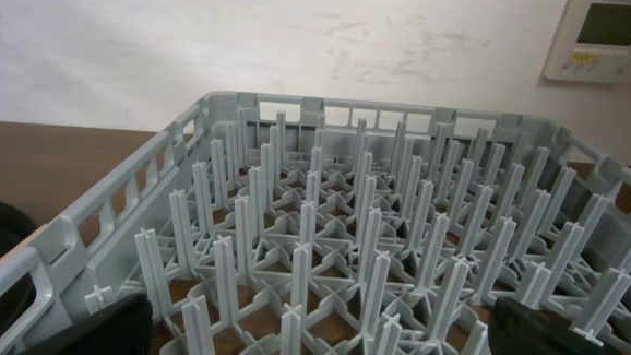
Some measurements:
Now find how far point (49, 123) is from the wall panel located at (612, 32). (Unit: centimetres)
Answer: 93.4
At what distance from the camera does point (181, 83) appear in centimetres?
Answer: 59.3
